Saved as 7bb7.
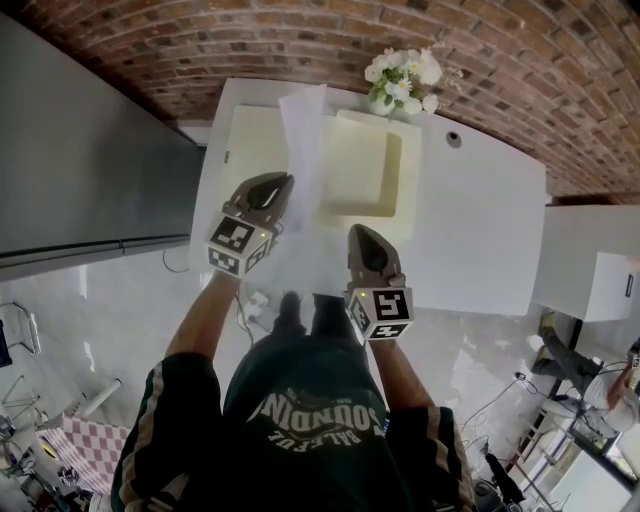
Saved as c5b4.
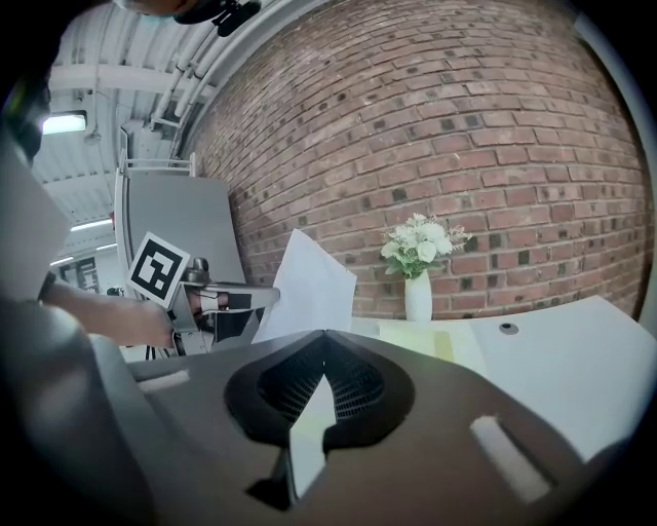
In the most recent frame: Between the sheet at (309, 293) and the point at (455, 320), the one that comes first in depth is the sheet at (309, 293).
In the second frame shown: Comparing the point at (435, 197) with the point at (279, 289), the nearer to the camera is the point at (279, 289).
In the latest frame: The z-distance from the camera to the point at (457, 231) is 353 millimeters.
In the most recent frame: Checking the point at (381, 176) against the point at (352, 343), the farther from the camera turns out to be the point at (381, 176).
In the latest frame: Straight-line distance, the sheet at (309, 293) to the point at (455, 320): 478 millimeters.
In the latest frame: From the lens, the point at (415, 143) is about 349 millimeters away.
